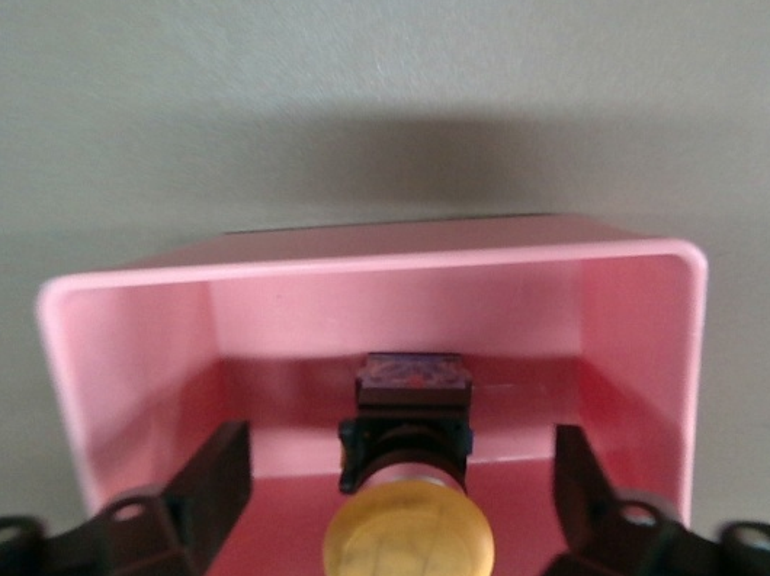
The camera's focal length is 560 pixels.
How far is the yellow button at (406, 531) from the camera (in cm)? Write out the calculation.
True size ≈ 3.5 cm
Edges: (327, 531), (490, 531)
Apparent size = 490 - 327 = 163 px
Depth = focal length * true size / apparent size = 560 * 3.5 / 163 = 12.0 cm
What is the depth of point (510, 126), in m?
0.180
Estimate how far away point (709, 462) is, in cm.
21.2
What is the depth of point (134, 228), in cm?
18.1
